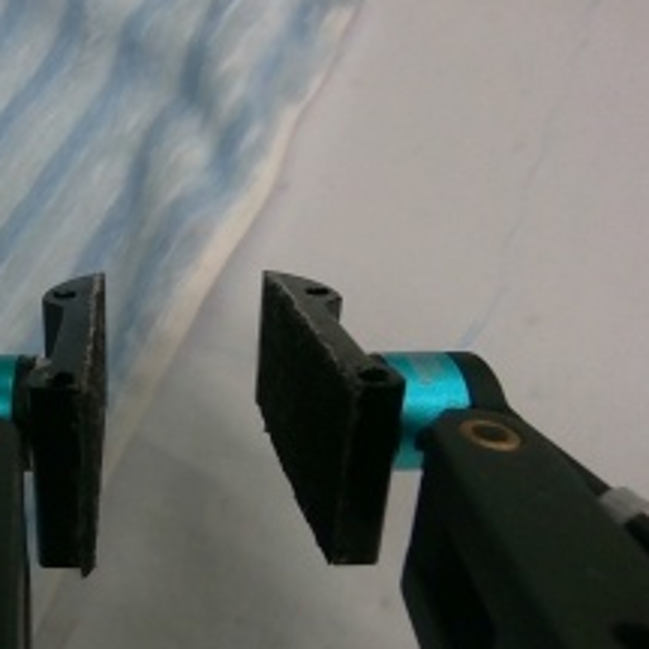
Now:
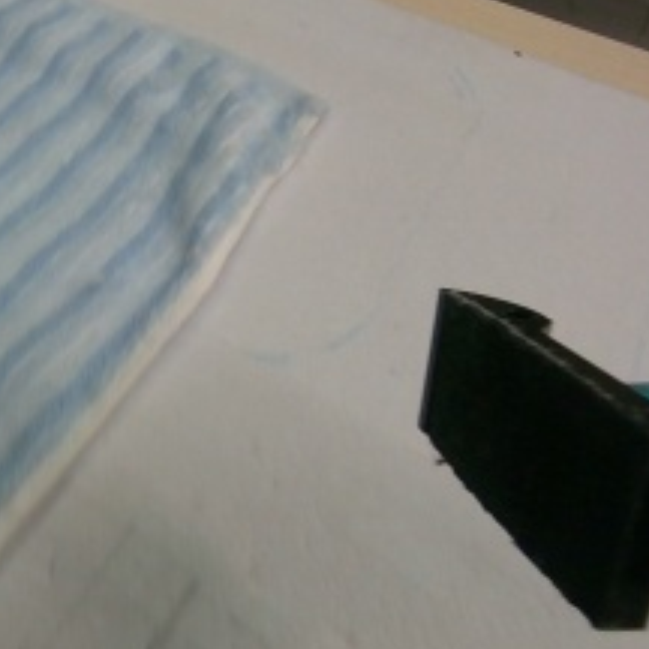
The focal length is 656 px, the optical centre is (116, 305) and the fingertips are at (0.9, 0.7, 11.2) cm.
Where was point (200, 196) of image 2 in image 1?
[197, 146]
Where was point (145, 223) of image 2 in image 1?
[119, 195]
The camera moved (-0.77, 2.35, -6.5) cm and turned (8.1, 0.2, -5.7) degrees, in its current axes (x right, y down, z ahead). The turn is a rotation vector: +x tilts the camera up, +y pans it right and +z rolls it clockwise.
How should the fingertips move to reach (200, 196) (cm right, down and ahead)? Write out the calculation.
Match in image 1: (197, 146)
Lens distortion: small
With the camera's turn undone = (197, 146) rotated by (-8.1, -0.2, 5.7) degrees = (203, 250)
Disparity in y = 250 - 196 = 54 px
Pixels from centre = 250 - 305 = -55 px
Depth = (focal length × move down - pixels from centre × move ahead) / disparity = (656 × 2.35 - (-55) × (-6.5)) / 54 = (1541.6 - 357.5) / 54 = 1184.1 / 54 = 21.9 cm
Right of the camera = (x - centre x) × depth / focal length = (200 - 116) × 21.9 / 656 = 2.8 cm
Down from the camera = (y - centre y) × depth / focal length = (196 - 305) × 21.9 / 656 = -3.6 cm
Offset = (right, down, depth) - fingertips = (2.8, -3.6, 21.9) - (0.9, 0.7, 11.2) = (1.9, -4.3, 10.7) cm
Would the fingertips close on that exact spot? no
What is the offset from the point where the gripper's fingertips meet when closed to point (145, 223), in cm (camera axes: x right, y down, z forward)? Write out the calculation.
Match in image 1: (119, 195)
Lens distortion: small
With the camera's turn undone = (119, 195) rotated by (-8.1, -0.2, 5.7) degrees = (123, 289)
Disparity in y = 289 - 223 = 66 px
Pixels from centre = 289 - 305 = -16 px
Depth = (focal length × move down - pixels from centre × move ahead) / disparity = (656 × 2.35 - (-16) × (-6.5)) / 66 = (1541.6 - 104) / 66 = 1437.6 / 66 = 21.8 cm
Right of the camera = (x - centre x) × depth / focal length = (145 - 116) × 21.8 / 656 = 1.0 cm
Down from the camera = (y - centre y) × depth / focal length = (223 - 305) × 21.8 / 656 = -2.7 cm
Offset = (right, down, depth) - fingertips = (1.0, -2.7, 21.8) - (0.9, 0.7, 11.2) = (0.1, -3.4, 10.6) cm
Would the fingertips close on that exact spot? no
